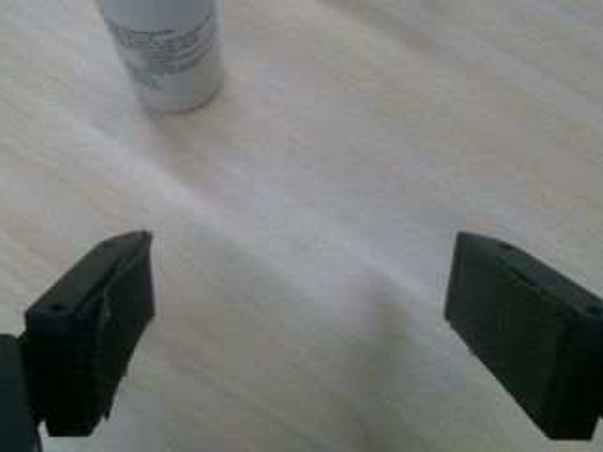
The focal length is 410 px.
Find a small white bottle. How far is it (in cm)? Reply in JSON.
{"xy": [162, 31], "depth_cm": 9.8}
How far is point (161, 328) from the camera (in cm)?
11.6
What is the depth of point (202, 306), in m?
0.118
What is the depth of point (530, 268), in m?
0.075
